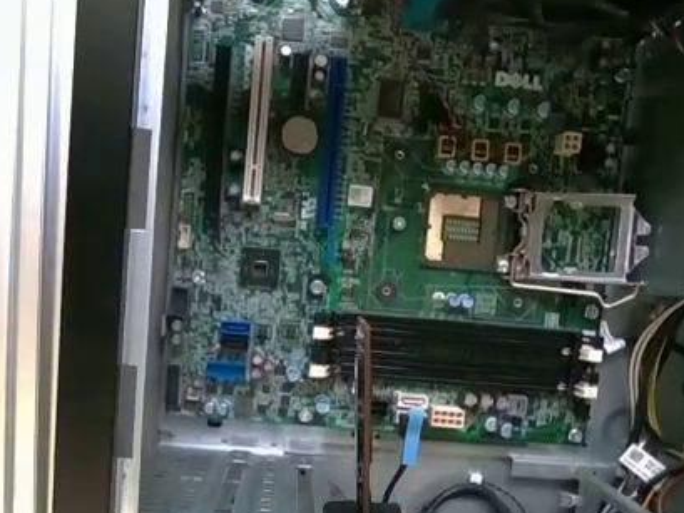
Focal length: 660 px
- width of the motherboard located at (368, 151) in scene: 243 mm.
